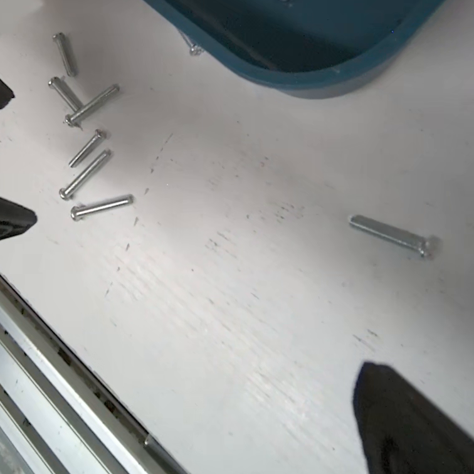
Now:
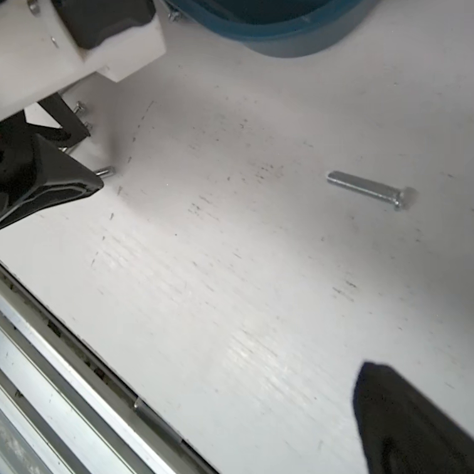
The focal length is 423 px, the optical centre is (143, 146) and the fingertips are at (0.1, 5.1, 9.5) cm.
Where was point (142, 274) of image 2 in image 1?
[157, 309]
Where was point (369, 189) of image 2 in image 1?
[393, 236]
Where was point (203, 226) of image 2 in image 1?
[221, 263]
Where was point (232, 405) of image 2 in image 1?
[247, 451]
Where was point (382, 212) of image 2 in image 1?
[406, 260]
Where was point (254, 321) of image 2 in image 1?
[272, 365]
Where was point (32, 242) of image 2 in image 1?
[46, 269]
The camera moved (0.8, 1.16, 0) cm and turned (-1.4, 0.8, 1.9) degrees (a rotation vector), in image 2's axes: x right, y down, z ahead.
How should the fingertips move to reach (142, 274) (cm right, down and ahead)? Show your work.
Same point in image 1: (157, 309)
Lens distortion: small, but non-square pixels can throw off triangulation
Estimated depth ≈ 25.0 cm
Right of the camera ≈ -0.1 cm
Down from the camera ≈ 7.1 cm
Offset = (right, down, depth) - fingertips = (-0.1, 7.1, 25.0) - (0.1, 5.1, 9.5) = (-0.2, 2.0, 15.5) cm
Between the fingers? no
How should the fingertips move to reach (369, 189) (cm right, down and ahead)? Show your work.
Same point in image 1: (393, 236)
Lens distortion: small, but non-square pixels can throw off triangulation
Estimated depth ≈ 19.9 cm
Right of the camera = (x - centre x) · depth / focal length = (369 - 143) · 19.9 / 423 = 10.6 cm
Down from the camera = (y - centre y) · depth / focal length = (189 - 146) · 19.9 / 423 = 2.0 cm
Offset = (right, down, depth) - fingertips = (10.6, 2.0, 19.9) - (0.1, 5.1, 9.5) = (10.5, -3.1, 10.4) cm
Between the fingers? no
